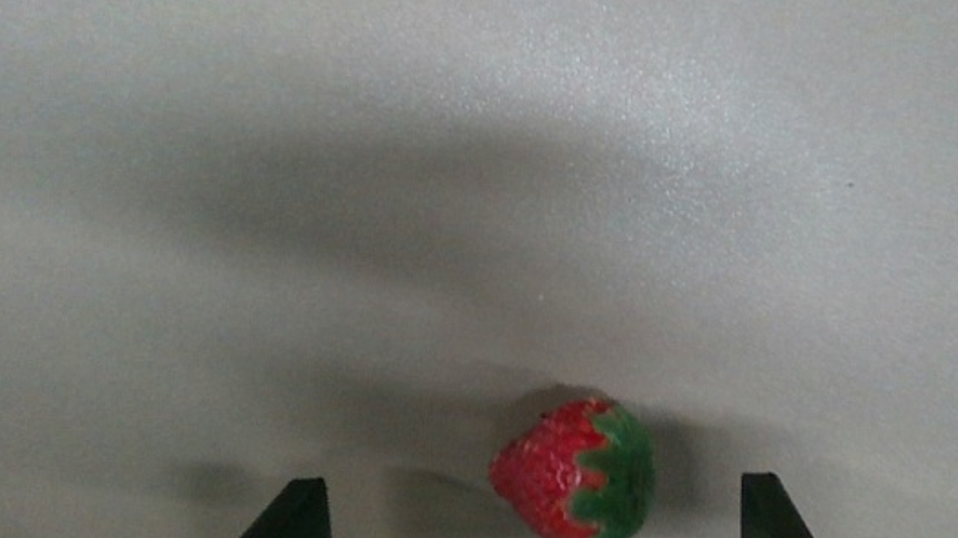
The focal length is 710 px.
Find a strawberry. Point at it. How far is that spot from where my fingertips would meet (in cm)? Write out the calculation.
Where the fingertips would meet: at (538, 509), depth: about 16.4 cm
Strawberry: at (573, 477), depth: about 14.9 cm
Ahead = object depth - fingertip depth = 14.9 - 16.4 = -1.5 cm
Right of the fingertips: about 0.8 cm
Down from the fingertips: about -1.2 cm
Total distance = sqrt(ahead^2 + right^2 + down^2) = sqrt((-1.5)^2 + 0.8^2 + (-1.2)^2) = 2.1 cm
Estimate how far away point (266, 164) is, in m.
0.149
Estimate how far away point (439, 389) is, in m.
0.158
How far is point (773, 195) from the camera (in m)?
0.158
